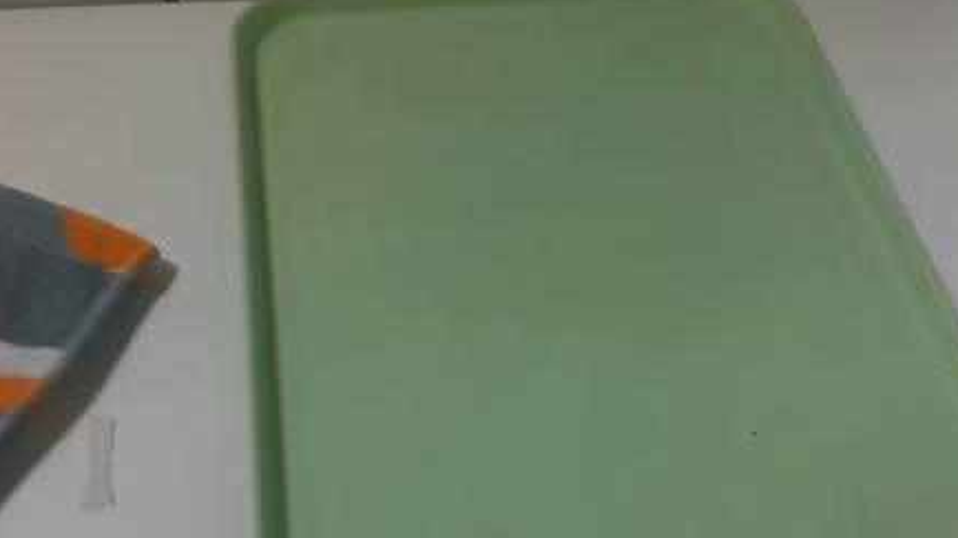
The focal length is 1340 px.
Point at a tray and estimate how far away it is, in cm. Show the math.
Position in the image: (616, 297)
Edges: (254, 355), (940, 287)
Size in the image = √((940 − 254)² + (355 − 287)²) = 689 px
Real size ≈ 25.3 cm
Depth = focal length × real size ÷ size in the image = 1340 × 25.3 ÷ 689 = 49.2 cm
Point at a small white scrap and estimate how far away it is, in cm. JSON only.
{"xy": [100, 463], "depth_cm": 45.5}
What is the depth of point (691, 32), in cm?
60.5
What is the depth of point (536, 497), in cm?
44.6
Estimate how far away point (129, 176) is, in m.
0.542
